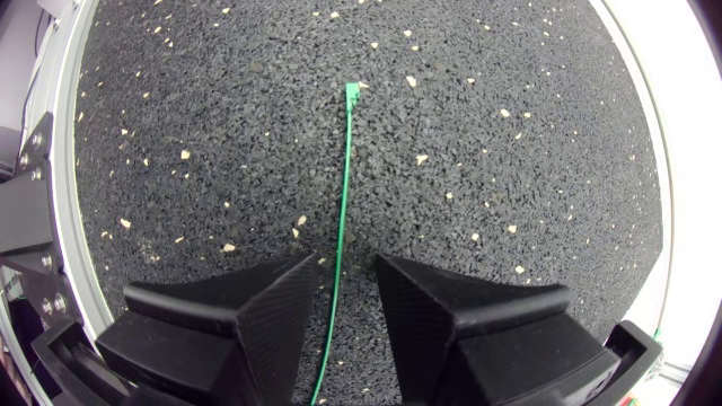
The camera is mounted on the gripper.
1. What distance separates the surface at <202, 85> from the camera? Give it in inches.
4.5 in
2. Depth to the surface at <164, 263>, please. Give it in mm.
108 mm
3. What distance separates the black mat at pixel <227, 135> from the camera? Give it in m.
0.114 m
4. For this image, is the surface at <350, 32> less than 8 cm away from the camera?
no
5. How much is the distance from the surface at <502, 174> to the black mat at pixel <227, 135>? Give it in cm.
14.5 cm
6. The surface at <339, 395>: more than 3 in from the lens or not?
yes
